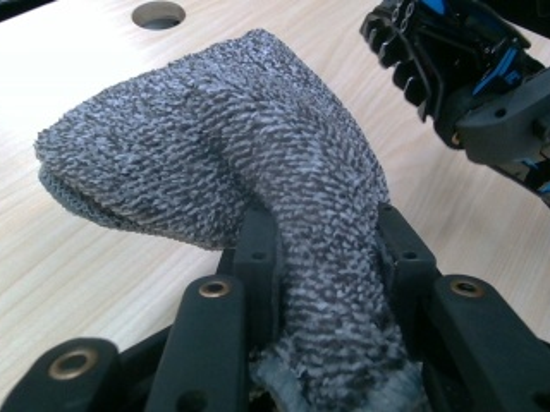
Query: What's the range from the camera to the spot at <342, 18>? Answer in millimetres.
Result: 372 millimetres
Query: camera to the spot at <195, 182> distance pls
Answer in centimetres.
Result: 9.1 centimetres
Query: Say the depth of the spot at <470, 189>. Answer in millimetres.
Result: 263 millimetres
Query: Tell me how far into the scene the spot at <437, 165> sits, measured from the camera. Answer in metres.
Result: 0.274 metres
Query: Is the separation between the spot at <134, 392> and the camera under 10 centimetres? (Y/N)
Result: Y
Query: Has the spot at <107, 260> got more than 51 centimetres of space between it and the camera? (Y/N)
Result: N
